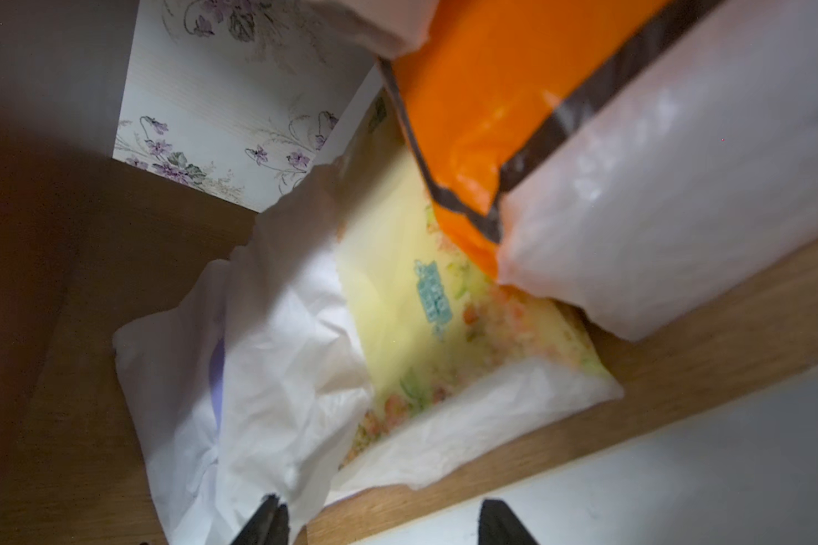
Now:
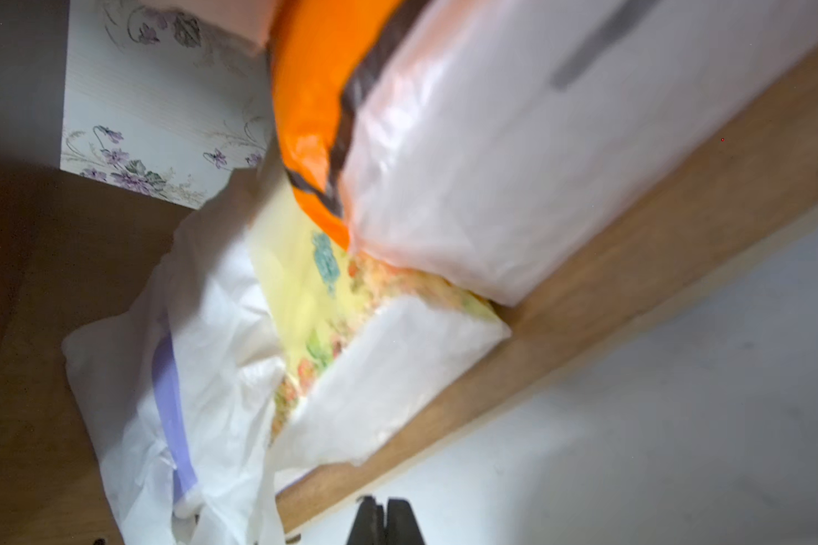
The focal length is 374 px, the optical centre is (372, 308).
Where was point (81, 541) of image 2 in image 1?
[126, 544]
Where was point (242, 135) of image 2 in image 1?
[286, 133]
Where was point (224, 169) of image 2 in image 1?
[265, 166]
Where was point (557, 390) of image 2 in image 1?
[677, 436]
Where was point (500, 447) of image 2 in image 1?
[597, 491]
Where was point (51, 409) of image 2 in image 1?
[100, 403]
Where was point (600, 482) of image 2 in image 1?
out of view
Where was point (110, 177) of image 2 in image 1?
[151, 167]
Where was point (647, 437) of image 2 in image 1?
[802, 503]
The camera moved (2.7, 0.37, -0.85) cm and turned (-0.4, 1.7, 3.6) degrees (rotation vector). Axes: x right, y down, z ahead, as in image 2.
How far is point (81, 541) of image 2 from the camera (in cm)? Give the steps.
Same point in image 1: (126, 544)
Lens distortion: small, but non-square pixels can throw off triangulation
Estimated depth: about 17.8 cm
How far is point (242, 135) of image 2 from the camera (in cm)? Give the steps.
Same point in image 1: (286, 133)
Lens distortion: small, but non-square pixels can throw off triangulation
Estimated depth: about 44.1 cm
